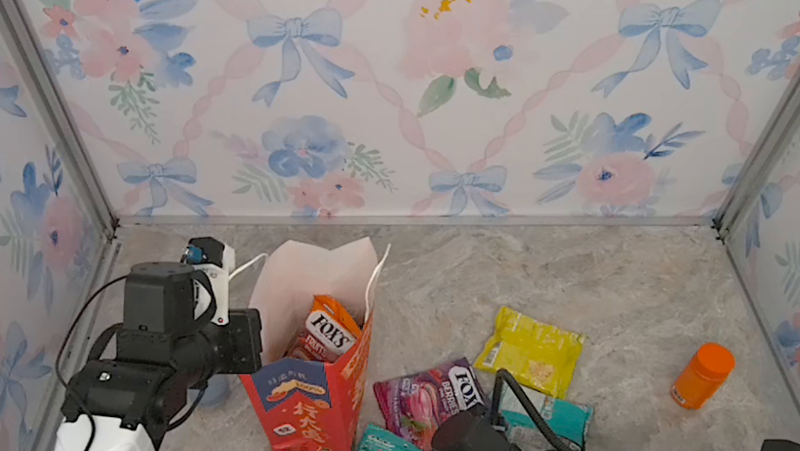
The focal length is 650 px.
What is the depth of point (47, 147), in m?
1.073
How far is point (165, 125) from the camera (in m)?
1.109
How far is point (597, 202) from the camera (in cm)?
125.0
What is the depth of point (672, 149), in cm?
115.2
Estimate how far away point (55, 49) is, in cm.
99.5
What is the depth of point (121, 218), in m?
1.257
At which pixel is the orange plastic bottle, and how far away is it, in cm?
(709, 366), 91.5 cm
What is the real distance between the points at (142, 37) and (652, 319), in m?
0.934
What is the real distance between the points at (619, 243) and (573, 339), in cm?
26.9
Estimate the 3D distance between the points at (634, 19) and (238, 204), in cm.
74.8
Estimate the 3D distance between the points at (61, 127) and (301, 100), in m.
0.397
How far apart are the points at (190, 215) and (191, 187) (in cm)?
7.0
